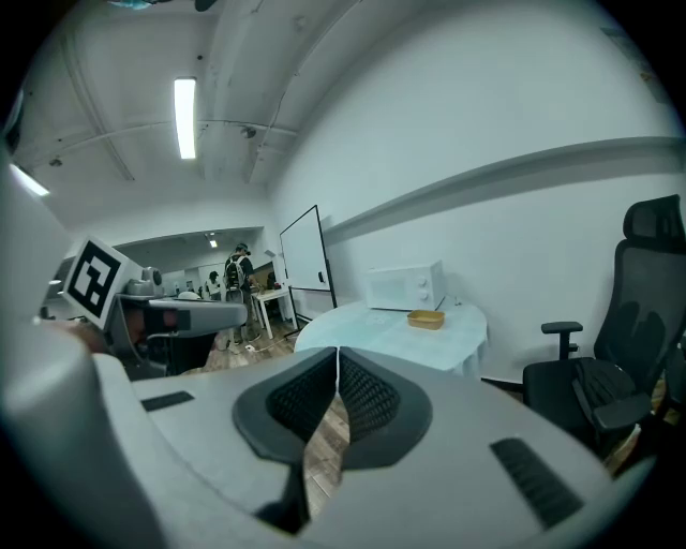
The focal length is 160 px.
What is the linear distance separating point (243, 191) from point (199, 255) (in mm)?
2664

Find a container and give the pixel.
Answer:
(424, 320)

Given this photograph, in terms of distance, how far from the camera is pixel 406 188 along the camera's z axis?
3.158ft

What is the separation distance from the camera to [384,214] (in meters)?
1.32

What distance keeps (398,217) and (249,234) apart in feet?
14.50

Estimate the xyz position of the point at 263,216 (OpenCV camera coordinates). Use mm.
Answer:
(-1673, -1142, 3076)

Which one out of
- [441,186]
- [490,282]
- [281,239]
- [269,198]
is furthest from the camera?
[269,198]

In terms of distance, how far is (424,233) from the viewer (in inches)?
42.51

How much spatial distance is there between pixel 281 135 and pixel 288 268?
2.01m

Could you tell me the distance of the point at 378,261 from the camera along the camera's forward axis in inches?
57.16

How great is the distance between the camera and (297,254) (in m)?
2.04

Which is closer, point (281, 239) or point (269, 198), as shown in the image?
point (281, 239)

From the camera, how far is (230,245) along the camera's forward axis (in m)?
4.31

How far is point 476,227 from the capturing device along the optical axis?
2.645ft

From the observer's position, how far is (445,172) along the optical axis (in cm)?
75.3

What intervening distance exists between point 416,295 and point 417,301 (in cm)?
3.6

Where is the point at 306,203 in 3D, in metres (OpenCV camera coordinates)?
(-0.485, -0.877, 1.977)

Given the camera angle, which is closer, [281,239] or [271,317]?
[281,239]
